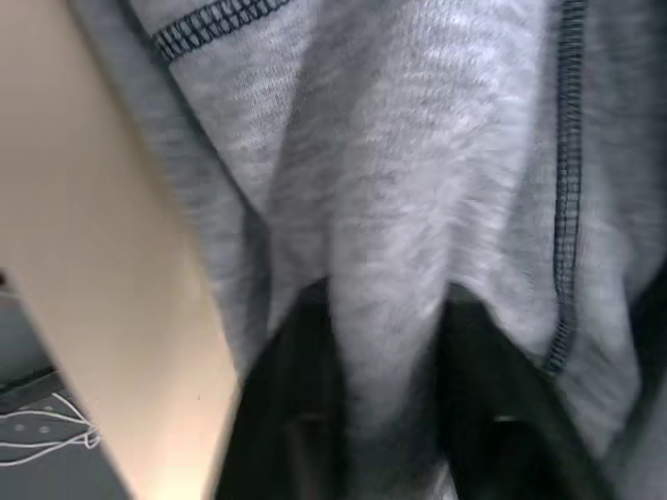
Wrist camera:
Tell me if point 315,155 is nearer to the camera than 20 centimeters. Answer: yes
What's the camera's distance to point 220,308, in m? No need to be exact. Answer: approximately 0.10 meters
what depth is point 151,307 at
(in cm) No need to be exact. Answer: approximately 10 centimeters
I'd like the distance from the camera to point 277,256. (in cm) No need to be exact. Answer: approximately 9 centimeters
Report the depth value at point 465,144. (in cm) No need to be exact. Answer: approximately 7 centimeters
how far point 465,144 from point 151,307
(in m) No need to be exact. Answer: approximately 0.08 meters
